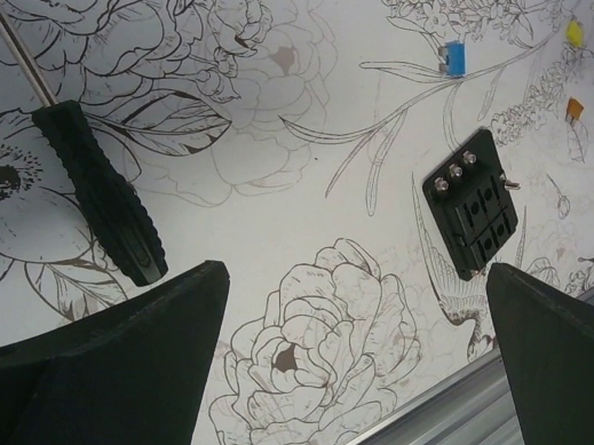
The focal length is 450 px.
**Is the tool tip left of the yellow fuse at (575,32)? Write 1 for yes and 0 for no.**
1

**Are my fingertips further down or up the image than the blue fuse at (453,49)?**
Down

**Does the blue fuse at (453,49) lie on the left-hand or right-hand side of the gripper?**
Right

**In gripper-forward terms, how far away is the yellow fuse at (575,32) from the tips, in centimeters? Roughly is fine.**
Around 26 cm

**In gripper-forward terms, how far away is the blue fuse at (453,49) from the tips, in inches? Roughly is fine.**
Around 7 in

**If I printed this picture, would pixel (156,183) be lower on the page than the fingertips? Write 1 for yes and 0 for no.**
0

